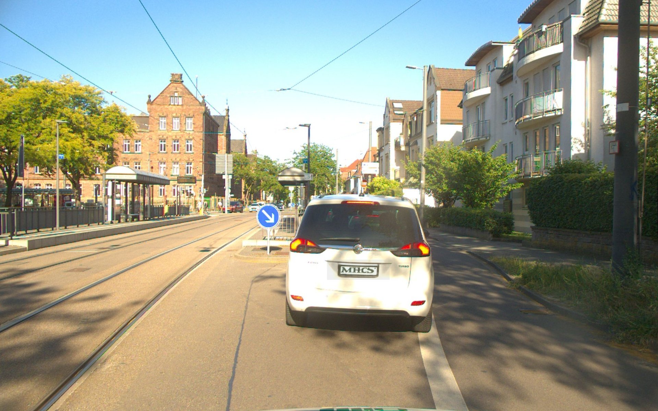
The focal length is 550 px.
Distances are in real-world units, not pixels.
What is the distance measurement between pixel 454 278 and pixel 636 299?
4.80m

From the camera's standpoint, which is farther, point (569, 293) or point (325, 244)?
point (569, 293)

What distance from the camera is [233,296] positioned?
362 inches

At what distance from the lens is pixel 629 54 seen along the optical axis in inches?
343

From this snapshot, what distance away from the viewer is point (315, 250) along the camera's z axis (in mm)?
6354

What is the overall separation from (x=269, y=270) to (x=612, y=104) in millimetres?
18198

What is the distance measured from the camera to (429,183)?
35.1 metres

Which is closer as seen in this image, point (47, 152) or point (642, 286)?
point (642, 286)

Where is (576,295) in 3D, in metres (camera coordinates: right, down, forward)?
(3.86, 1.41, 8.80)

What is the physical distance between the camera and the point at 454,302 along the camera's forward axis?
909 centimetres

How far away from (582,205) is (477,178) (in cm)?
1238

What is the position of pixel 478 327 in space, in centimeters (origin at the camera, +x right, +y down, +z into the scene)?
(187, 154, 716)

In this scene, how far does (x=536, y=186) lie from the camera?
18878 millimetres

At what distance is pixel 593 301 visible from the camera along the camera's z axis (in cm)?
774

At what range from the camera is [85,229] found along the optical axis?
24849 mm

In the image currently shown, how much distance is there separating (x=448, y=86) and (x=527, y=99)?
20.9 metres

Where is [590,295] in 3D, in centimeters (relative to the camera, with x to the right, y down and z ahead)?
(375, 130, 810)

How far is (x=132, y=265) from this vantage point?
13489 mm

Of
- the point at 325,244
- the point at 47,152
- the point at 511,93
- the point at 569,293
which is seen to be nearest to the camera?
the point at 325,244

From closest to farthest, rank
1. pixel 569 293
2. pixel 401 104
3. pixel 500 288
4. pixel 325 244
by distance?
pixel 325 244 < pixel 569 293 < pixel 500 288 < pixel 401 104

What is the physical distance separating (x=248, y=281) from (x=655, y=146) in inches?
587

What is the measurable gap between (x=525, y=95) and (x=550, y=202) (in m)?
14.2

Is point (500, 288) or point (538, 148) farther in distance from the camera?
point (538, 148)
